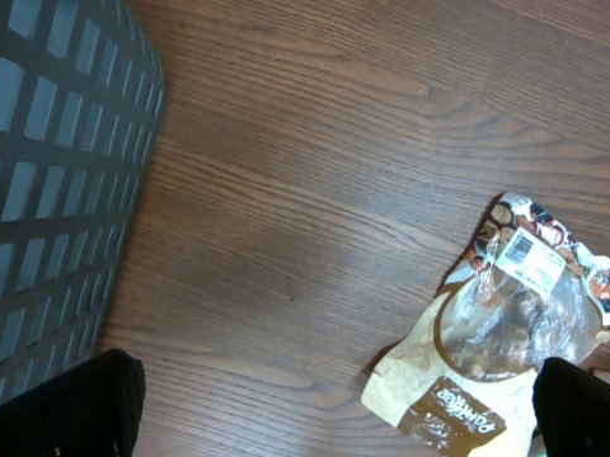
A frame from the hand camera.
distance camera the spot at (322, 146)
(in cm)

about 36.4 centimetres

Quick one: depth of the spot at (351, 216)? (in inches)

about 14.4 inches

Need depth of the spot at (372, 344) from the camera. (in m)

about 0.372 metres

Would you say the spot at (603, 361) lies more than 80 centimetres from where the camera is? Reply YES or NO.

NO

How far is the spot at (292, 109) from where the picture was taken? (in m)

about 0.364 metres

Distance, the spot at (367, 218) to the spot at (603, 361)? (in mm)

about 261 millimetres

